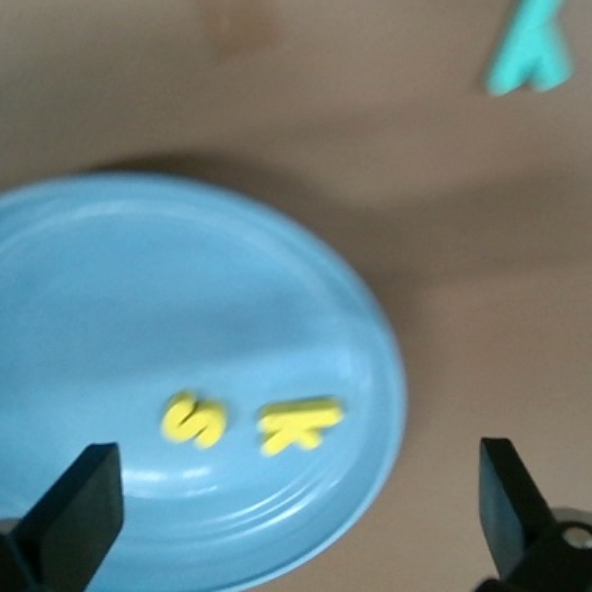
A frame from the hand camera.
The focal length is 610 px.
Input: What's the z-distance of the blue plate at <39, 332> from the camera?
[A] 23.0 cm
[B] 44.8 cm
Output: [A]
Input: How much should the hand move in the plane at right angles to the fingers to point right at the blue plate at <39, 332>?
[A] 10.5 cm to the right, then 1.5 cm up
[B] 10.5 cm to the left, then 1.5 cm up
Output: [B]
